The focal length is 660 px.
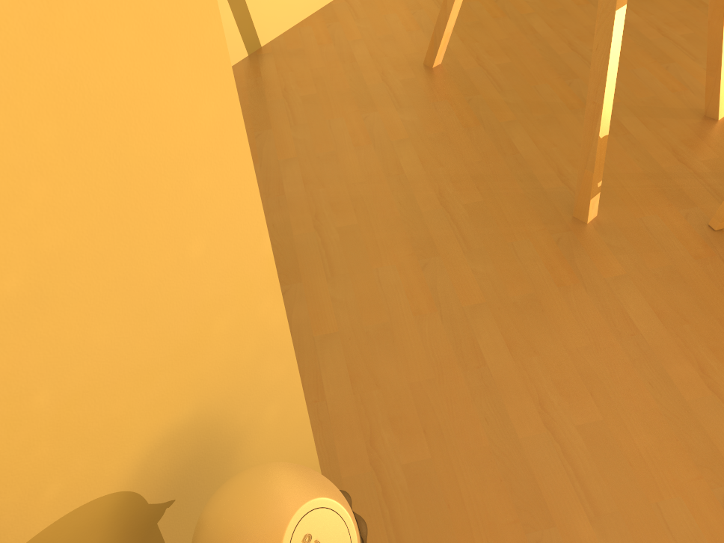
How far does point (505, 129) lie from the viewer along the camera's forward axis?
2278 mm

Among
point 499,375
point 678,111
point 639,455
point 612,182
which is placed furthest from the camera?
point 678,111

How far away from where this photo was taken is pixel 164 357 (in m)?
0.83

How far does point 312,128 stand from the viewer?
237 cm

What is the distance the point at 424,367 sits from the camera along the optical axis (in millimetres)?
1577

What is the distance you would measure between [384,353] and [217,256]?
2.73 ft

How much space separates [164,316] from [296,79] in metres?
2.00

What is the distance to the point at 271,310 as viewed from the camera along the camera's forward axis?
3.30ft

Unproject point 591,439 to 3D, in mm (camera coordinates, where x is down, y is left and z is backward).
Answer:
(359, -492, -1410)

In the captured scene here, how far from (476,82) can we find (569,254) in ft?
3.22

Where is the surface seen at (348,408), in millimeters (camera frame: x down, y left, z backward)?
(312, 30, -1508)

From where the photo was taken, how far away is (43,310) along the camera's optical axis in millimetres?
653

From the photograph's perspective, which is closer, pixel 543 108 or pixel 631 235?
pixel 631 235

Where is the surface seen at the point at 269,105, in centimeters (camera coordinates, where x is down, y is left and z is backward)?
(-62, 35, -250)

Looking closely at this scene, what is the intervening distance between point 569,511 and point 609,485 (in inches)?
4.1

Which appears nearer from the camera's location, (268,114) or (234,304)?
(234,304)

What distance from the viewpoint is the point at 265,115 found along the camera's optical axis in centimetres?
245

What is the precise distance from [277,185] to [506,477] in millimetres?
1189

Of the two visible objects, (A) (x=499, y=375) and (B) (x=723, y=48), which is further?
(B) (x=723, y=48)

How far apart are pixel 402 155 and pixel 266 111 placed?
23.2 inches

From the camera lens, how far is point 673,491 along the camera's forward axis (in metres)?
1.32

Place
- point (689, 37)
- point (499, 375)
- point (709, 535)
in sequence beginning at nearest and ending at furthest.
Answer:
point (709, 535) < point (499, 375) < point (689, 37)

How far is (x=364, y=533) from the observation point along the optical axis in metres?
0.91
